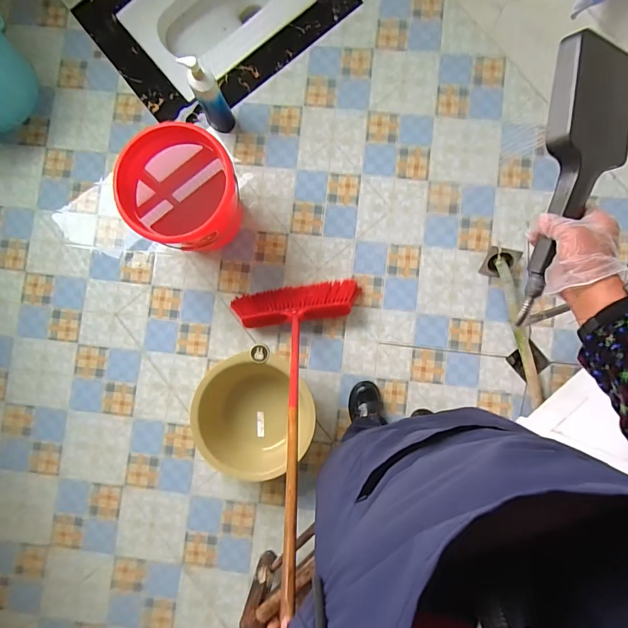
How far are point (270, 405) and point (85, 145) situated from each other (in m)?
1.030

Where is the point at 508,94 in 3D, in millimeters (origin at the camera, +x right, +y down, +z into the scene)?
(608, -687, 1214)

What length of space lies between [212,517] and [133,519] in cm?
25.7

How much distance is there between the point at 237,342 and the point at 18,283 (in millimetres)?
733

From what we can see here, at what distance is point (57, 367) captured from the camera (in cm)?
124.8

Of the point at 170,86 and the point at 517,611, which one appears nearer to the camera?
the point at 517,611

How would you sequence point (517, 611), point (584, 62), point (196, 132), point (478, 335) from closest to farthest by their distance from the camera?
point (517, 611) < point (584, 62) < point (196, 132) < point (478, 335)

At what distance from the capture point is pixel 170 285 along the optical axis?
4.106 feet

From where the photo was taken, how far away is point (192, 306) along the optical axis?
1.241 m

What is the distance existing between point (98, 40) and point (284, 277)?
39.32 inches

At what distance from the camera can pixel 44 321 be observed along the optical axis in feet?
4.118

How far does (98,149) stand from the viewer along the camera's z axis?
1.261 metres

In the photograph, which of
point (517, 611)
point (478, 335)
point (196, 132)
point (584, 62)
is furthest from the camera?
point (478, 335)

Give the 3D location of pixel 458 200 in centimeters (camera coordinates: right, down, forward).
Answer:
(44.6, -35.2, 120.4)

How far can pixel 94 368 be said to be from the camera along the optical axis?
1.244 metres

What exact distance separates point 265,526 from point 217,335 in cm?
60.6

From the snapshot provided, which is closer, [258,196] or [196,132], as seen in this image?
[196,132]

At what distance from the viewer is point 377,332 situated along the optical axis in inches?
47.34

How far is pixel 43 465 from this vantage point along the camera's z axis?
4.080 feet

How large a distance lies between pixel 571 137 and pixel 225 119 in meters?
1.051

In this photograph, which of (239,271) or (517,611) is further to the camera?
(239,271)

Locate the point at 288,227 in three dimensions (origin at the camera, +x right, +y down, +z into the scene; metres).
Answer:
(-0.080, -0.275, 1.240)

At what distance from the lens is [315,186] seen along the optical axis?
1244 mm
